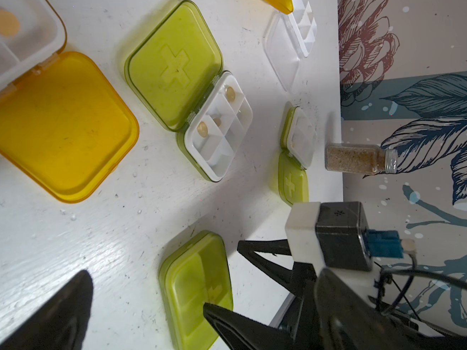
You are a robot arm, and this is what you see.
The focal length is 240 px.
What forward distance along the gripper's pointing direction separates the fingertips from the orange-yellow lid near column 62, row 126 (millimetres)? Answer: Something like 77 millimetres.
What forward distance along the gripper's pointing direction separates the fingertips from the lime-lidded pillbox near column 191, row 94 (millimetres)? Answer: Something like 163 millimetres.
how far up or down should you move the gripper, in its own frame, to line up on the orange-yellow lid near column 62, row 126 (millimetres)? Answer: The TCP, moving up or down in gripper coordinates to center on the orange-yellow lid near column 62, row 126, needs to go 29 millimetres up.
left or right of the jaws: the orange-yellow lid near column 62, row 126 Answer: From what I can see, left.
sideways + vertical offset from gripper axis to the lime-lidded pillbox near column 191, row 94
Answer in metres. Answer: Move the gripper 0.011 metres left and 0.024 metres up.
